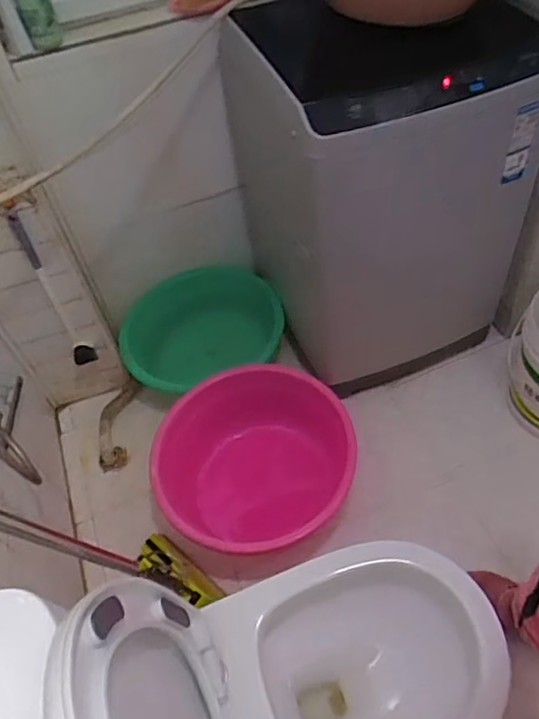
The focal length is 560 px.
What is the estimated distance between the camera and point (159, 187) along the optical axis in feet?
5.120

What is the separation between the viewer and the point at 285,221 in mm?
1821

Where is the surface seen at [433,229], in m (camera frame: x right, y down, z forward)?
(0.379, -0.300, 1.275)

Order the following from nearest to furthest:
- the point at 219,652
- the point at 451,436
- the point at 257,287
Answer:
the point at 219,652 → the point at 451,436 → the point at 257,287

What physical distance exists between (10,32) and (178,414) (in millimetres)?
955

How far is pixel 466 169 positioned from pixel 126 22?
0.843m

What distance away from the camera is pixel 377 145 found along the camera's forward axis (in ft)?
3.382

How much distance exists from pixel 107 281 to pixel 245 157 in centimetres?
58.3

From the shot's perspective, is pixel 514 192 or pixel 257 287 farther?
pixel 257 287

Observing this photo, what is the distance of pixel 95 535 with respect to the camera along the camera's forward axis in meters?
1.502

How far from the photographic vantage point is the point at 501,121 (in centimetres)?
107.3

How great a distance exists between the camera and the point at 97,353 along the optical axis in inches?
64.11

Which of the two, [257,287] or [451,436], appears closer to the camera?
[451,436]

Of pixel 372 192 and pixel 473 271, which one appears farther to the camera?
pixel 473 271

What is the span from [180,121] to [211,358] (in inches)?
25.99

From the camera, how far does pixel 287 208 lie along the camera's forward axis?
1.791m

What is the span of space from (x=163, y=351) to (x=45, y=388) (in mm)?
349

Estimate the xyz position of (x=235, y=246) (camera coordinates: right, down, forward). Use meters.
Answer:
(-0.114, -0.376, 1.839)

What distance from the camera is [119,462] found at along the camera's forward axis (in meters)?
1.582

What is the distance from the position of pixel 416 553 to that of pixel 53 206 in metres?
1.248

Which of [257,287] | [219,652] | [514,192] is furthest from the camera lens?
[257,287]

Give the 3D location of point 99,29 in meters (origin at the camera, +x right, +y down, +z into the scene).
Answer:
(-0.391, -0.757, 1.261)

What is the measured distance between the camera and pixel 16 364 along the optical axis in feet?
4.962
